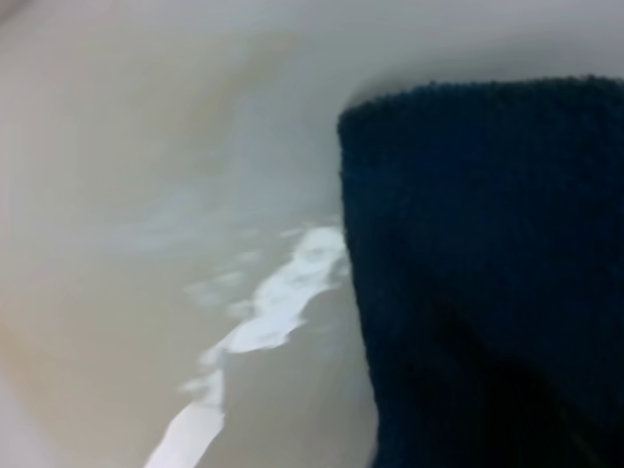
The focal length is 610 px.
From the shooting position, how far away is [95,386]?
0.121m

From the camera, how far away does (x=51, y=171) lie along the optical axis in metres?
0.115

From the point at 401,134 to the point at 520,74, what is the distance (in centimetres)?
2.4

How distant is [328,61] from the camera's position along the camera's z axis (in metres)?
0.113

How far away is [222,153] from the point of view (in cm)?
11.4

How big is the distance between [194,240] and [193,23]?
40mm

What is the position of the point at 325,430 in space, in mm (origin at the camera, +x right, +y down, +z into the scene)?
(3, 40, 124)

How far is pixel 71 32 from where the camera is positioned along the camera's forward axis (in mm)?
112

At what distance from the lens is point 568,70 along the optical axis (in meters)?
0.114

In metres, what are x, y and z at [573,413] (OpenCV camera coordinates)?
(0.047, 0.033, 0.113)

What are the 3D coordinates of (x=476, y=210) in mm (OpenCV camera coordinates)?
(31, -5, 118)

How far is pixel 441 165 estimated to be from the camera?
0.119m

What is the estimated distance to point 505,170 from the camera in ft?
0.383

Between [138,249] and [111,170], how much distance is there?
0.052 feet

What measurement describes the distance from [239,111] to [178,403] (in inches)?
2.31

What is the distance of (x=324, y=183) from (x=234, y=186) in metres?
0.017

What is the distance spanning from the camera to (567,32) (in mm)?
113

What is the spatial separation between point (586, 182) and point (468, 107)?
26mm
